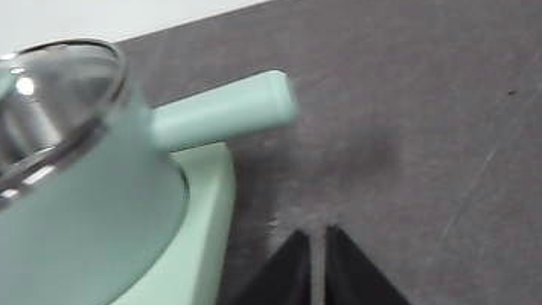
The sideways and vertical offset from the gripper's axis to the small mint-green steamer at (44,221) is 13 cm left and 10 cm down.
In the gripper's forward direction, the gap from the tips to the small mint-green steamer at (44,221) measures 18 cm.
